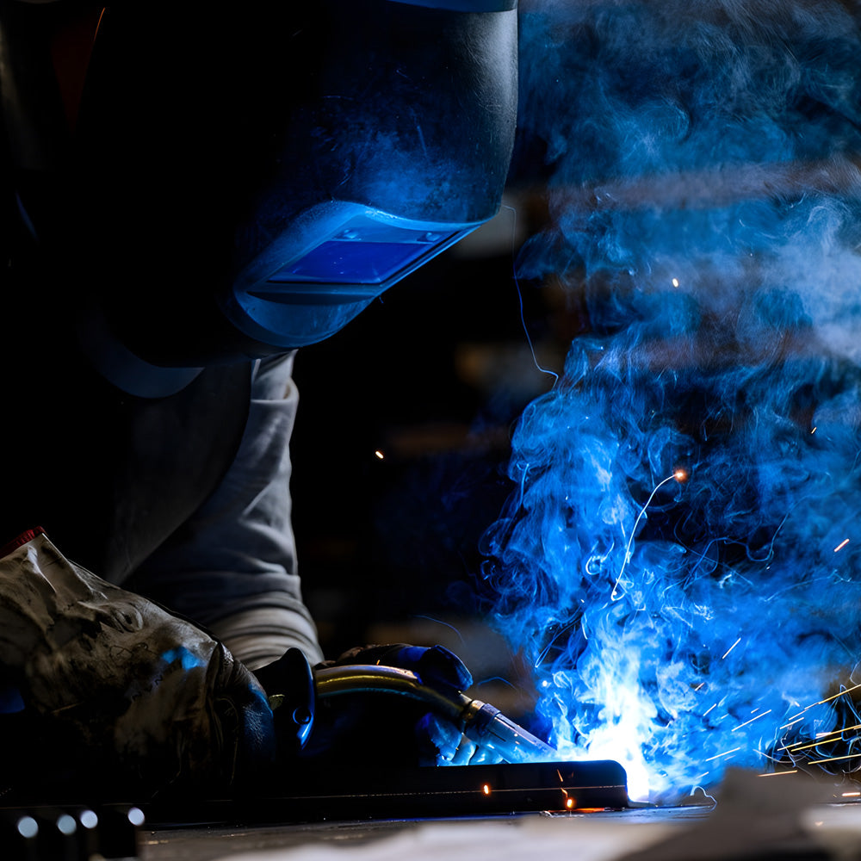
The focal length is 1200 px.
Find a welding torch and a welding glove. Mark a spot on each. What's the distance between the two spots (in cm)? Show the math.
Welding torch: at (391, 683), depth ≈ 88.1 cm
Welding glove: at (118, 672), depth ≈ 76.8 cm
Difference across the image ≈ 18.0 cm
Depth difference = 88.1 - 76.8 = 11.3 cm
Total distance = √(difference across the image² + depth difference²) = √(18.0² + 11.3²) = 21.3 cm
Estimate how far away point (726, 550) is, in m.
1.120
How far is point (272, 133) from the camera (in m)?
0.845
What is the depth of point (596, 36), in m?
1.174
